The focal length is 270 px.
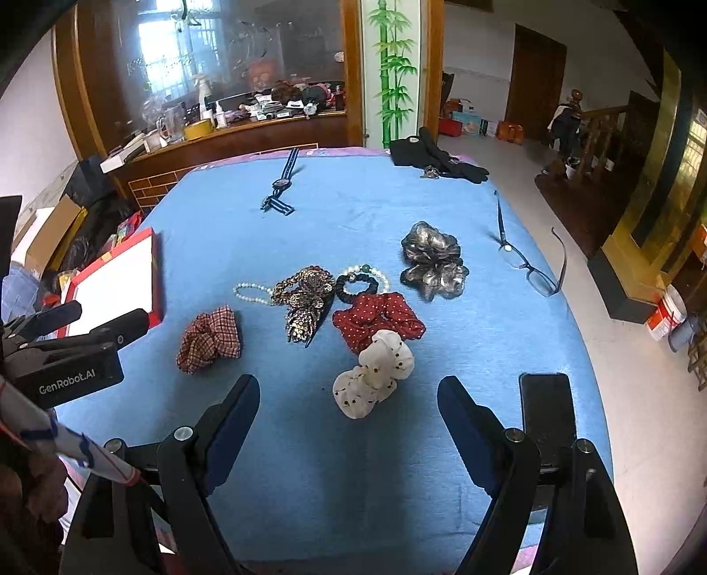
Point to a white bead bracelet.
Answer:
(252,292)

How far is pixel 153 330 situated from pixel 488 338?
1.566ft

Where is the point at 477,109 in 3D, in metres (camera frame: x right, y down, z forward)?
(2.024, -3.089, 3.090)

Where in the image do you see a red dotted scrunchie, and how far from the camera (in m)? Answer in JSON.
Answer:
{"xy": [379, 320], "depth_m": 0.308}

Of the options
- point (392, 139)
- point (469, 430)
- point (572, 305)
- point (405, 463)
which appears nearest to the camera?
point (469, 430)

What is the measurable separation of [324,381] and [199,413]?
6.12 inches

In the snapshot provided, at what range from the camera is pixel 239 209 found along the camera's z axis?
1.701 ft

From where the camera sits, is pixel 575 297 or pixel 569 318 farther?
pixel 575 297

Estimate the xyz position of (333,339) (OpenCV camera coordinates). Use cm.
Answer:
(-1.8, 4.0, 32.3)

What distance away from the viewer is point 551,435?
0.720ft

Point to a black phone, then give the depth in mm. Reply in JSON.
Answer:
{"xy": [548, 411], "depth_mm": 238}

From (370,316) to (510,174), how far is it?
118.46 inches

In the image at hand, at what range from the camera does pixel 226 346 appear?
298 mm

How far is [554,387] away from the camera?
0.834 ft

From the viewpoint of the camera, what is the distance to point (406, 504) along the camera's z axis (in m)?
0.204

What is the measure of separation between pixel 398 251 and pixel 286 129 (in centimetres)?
67.6

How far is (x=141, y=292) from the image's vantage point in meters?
0.375

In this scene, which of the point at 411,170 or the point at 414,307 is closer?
the point at 414,307

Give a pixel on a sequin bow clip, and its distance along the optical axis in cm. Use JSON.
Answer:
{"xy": [306, 301], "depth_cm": 30.6}

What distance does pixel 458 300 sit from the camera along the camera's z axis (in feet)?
1.149

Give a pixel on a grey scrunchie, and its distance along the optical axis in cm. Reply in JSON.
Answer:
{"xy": [435, 261], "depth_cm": 34.4}

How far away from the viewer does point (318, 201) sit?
51.7 centimetres

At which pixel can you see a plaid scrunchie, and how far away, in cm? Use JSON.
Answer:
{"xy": [210, 339], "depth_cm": 29.3}
